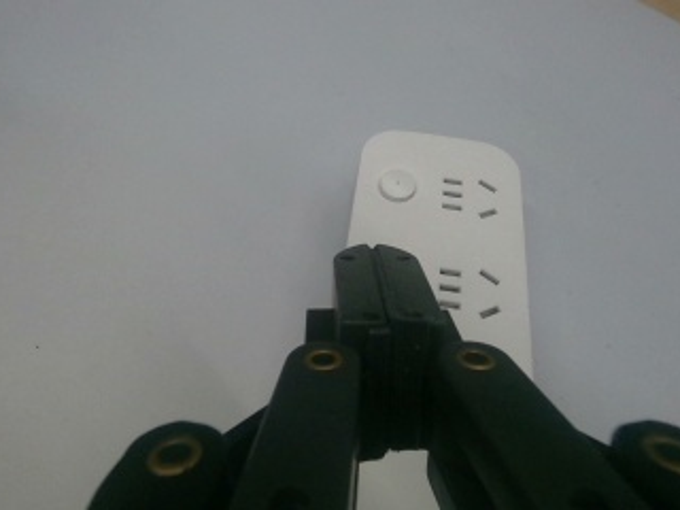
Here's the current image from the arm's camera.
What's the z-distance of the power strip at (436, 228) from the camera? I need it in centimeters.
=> 17.6 centimeters
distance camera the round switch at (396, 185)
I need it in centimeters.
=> 18.2 centimeters
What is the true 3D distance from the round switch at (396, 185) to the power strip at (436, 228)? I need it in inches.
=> 0.9 inches
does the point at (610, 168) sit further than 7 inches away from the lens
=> yes
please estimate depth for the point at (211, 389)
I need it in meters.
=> 0.172 meters
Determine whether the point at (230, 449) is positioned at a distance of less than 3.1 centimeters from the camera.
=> no
